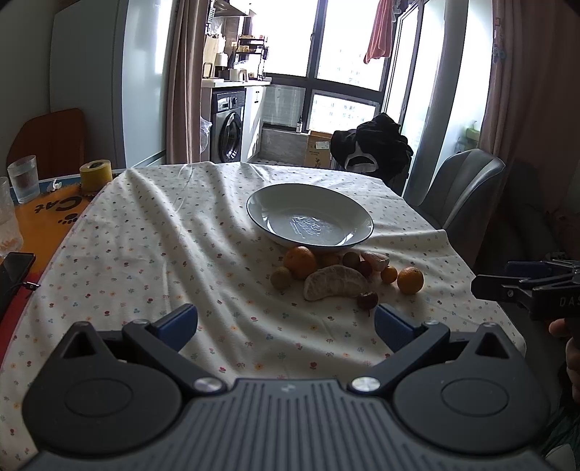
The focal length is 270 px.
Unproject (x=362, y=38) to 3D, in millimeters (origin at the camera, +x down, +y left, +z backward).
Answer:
(-2081, -772, -2098)

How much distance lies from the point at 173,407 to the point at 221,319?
230 mm

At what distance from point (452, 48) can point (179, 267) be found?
1.534 metres

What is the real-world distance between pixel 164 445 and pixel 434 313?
1.199 ft

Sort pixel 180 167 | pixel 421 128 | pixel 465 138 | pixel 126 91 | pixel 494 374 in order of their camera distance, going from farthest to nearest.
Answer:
pixel 421 128 > pixel 465 138 > pixel 126 91 > pixel 180 167 > pixel 494 374

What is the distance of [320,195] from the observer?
49.9 cm

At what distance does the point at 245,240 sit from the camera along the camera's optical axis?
1.288 feet

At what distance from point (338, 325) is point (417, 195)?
133.9cm

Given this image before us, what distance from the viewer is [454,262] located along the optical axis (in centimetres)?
42.4

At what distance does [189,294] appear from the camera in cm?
29.5

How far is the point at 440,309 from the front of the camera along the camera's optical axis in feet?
1.069

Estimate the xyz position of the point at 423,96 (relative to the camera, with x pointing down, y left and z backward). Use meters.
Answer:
(-0.991, -0.934, -1.469)

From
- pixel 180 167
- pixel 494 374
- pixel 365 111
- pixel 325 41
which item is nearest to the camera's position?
pixel 494 374

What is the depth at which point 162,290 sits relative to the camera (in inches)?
11.50

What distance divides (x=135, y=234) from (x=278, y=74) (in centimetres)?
284.0

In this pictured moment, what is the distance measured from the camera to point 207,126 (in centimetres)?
148.6

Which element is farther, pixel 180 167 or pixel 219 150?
pixel 219 150

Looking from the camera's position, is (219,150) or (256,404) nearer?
(256,404)

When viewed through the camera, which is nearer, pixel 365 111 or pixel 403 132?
pixel 403 132

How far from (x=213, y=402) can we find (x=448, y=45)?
1600 mm

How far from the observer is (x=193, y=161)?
139.1cm

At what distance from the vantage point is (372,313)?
31.0cm

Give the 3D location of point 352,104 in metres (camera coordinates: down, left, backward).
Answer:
(-1.485, -0.713, -2.584)
